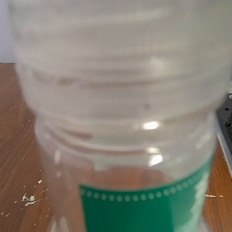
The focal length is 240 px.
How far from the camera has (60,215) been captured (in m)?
0.093

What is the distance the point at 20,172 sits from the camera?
0.957 feet

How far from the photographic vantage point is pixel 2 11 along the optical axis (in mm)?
572

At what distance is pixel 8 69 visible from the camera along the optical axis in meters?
0.555

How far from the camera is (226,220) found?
0.231 m

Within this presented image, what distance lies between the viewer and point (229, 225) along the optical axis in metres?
0.228

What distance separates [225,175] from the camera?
10.97 inches

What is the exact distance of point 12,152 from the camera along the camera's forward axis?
1.060 feet

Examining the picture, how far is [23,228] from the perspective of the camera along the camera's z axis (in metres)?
0.231
